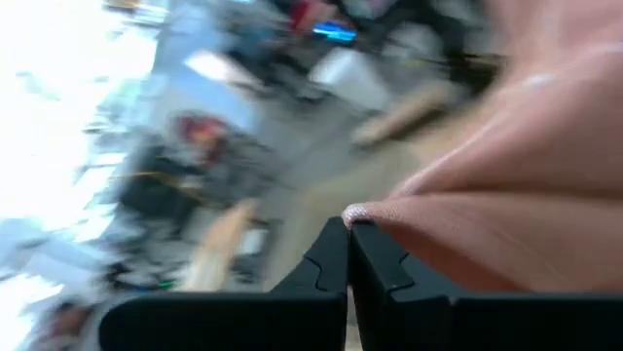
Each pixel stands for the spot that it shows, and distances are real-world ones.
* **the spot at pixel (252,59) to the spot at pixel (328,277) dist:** 13.0 feet
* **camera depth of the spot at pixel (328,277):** 0.2 feet
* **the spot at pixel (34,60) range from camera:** 10.0 feet
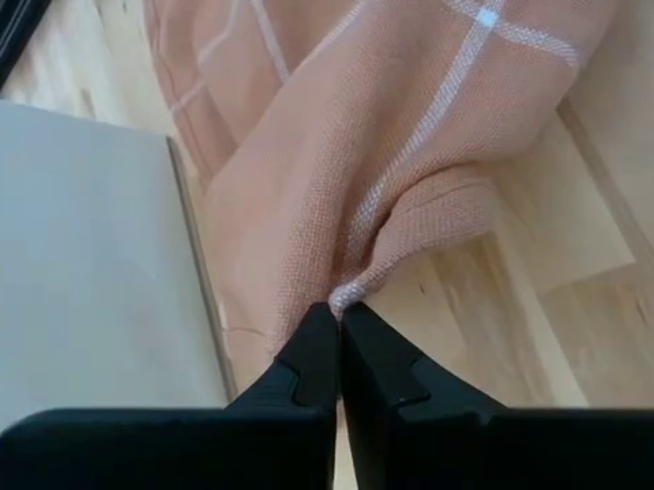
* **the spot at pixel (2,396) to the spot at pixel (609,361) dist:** 1.0 feet
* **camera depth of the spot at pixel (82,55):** 1.5 feet
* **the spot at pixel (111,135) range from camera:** 1.1 feet
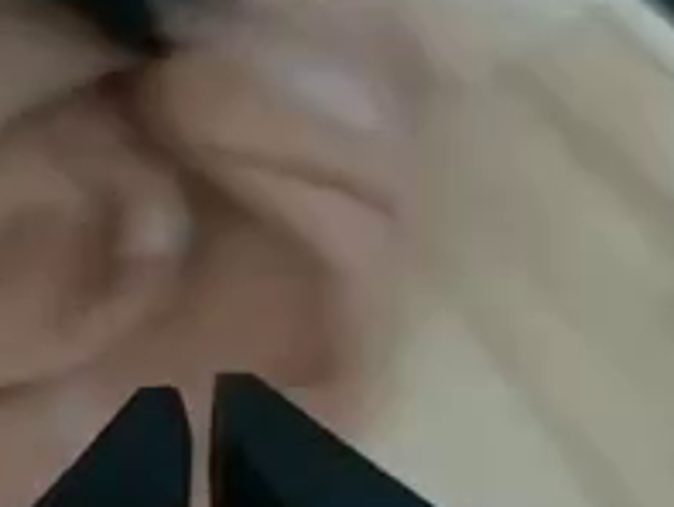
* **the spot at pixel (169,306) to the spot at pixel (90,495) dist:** 0.3 feet
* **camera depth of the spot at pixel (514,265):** 0.6 feet
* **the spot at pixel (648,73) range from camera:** 0.7 feet
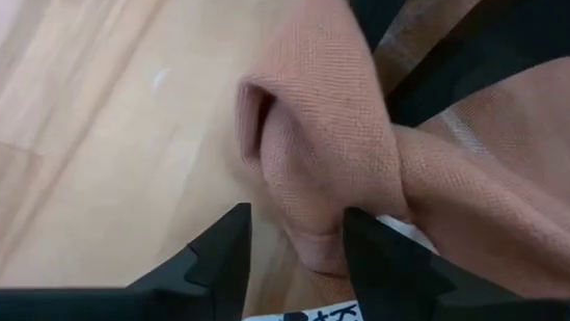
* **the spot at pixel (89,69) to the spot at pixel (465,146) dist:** 0.5 feet
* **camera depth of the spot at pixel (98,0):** 0.4 feet
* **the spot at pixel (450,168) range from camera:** 0.4 feet
